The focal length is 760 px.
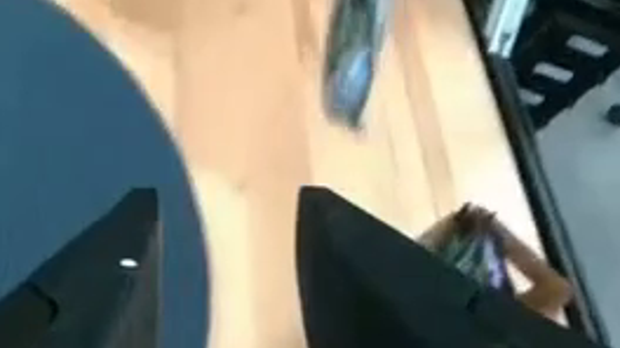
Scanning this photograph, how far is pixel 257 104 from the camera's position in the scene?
507 mm

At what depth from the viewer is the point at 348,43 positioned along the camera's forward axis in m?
0.16

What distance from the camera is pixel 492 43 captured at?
0.70 meters

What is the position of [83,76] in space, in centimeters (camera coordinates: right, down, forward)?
(-13.5, -5.7, 43.5)

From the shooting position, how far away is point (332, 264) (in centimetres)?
9.8

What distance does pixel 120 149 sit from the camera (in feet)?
1.39

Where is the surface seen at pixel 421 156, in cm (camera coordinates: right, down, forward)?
(7.6, -1.4, 57.1)

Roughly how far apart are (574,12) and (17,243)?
2.121ft

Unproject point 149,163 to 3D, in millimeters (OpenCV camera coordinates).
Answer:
(-93, -6, 430)

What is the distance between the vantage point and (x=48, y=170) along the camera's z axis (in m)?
0.39

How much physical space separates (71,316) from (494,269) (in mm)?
404

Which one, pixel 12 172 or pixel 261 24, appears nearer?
pixel 12 172

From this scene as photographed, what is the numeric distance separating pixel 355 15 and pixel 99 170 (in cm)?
28.0

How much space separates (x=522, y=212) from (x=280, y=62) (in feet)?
0.69

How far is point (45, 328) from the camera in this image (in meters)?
0.06

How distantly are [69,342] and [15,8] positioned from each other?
419mm

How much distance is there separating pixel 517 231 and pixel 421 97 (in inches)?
4.67

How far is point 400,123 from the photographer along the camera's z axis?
1.897 feet

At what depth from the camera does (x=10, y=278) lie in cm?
34.9

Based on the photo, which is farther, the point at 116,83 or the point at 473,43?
the point at 473,43

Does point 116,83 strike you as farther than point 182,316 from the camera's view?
Yes

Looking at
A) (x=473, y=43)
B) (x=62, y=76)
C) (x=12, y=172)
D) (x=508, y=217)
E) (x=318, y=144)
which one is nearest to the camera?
(x=12, y=172)

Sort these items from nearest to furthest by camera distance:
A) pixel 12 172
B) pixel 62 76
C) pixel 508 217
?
pixel 12 172
pixel 62 76
pixel 508 217
